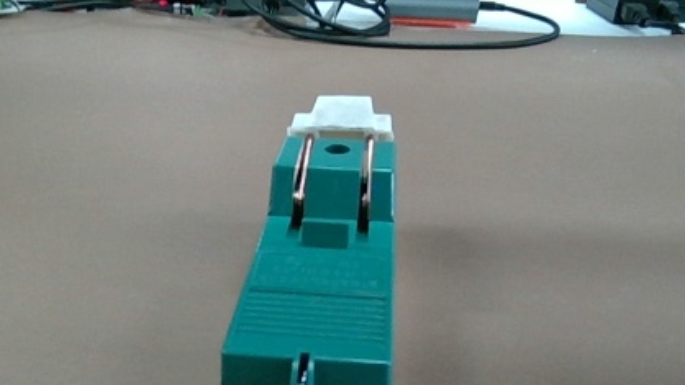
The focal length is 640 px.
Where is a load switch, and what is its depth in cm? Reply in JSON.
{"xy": [312, 300], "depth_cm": 17.5}
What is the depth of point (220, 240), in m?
0.262
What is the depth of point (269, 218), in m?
0.212
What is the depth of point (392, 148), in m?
0.223
